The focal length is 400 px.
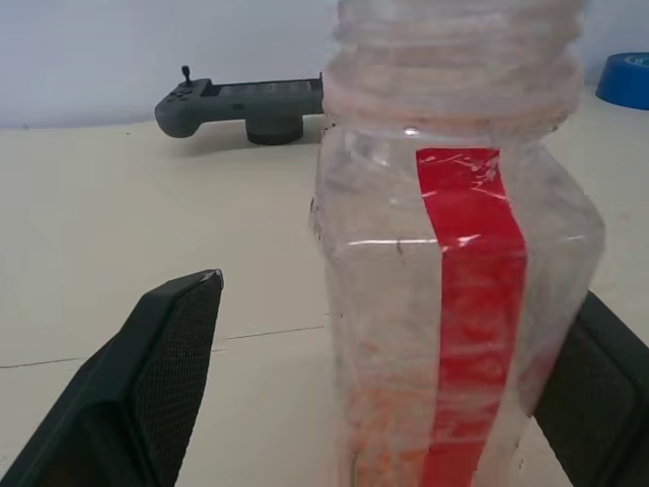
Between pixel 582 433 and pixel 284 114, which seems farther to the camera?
pixel 284 114

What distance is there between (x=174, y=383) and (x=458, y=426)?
0.052 meters

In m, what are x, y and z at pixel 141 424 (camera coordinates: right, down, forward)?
(-0.028, 0.027, 0.060)

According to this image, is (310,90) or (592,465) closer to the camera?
(592,465)

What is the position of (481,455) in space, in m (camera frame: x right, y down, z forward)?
(0.030, 0.040, 0.076)

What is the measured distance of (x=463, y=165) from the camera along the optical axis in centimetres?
7.1

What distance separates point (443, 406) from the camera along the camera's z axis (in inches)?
2.75

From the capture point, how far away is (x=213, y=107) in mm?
394

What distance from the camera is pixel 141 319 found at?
0.231 feet

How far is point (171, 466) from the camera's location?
0.227ft

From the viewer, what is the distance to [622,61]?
49.2cm

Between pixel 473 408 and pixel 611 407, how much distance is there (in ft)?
0.069

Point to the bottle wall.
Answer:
(456,285)

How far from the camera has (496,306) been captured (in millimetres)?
63

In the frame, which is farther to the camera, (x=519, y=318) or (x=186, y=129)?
(x=186, y=129)

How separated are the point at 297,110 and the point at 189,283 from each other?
0.350 meters

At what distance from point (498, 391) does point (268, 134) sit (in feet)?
1.297

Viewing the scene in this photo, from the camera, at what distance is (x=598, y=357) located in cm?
6.5
